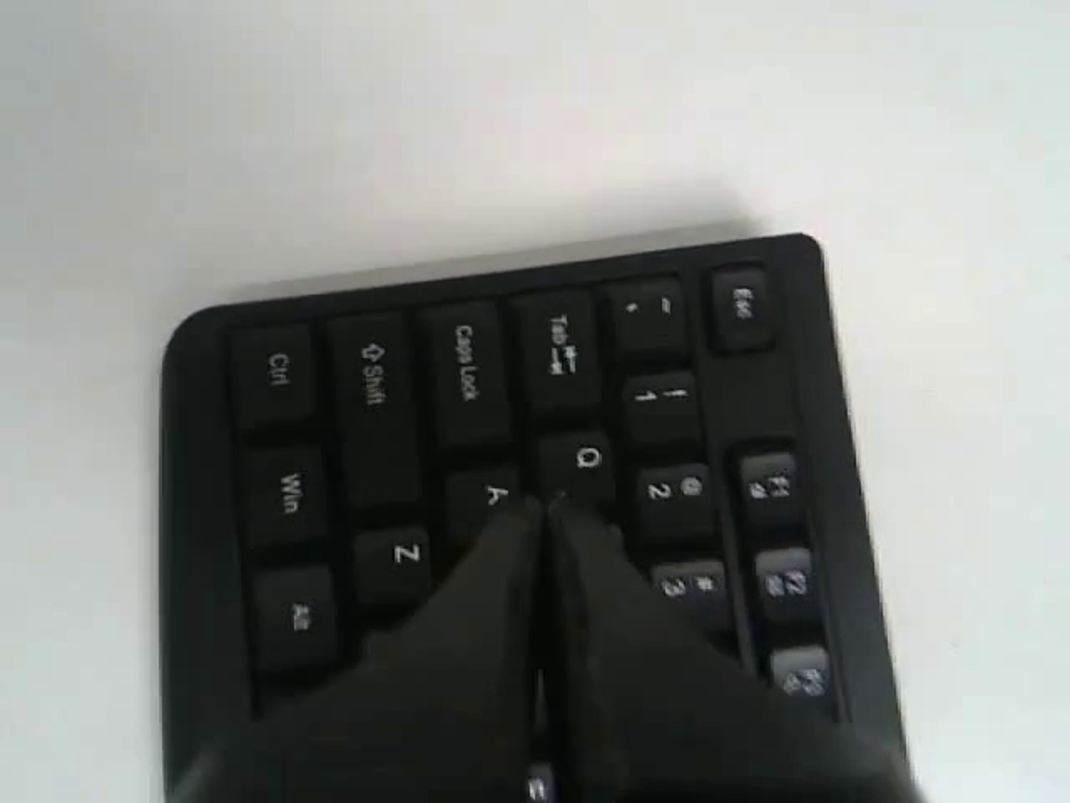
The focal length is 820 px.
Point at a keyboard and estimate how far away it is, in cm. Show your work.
Position in the image: (351, 430)
Edge pixels: (161, 528), (860, 490)
Size in pixels = sqrt((860 - 161)**2 + (528 - 490)**2) = 700 px
True size ~ 14.2 cm
Distance = focal length * true size / size in pixels = 820 * 14.2 / 700 = 16.6 cm
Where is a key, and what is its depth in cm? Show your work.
Position in the image: (465, 330)
Edge pixels: (459, 304), (476, 445)
Size in pixels = sqrt((476 - 459)**2 + (445 - 304)**2) = 142 px
True size ~ 2.9 cm
Distance = focal length * true size / size in pixels = 820 * 2.9 / 142 = 16.7 cm
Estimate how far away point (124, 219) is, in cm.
18.6
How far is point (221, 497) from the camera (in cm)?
16.6
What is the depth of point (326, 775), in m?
0.050
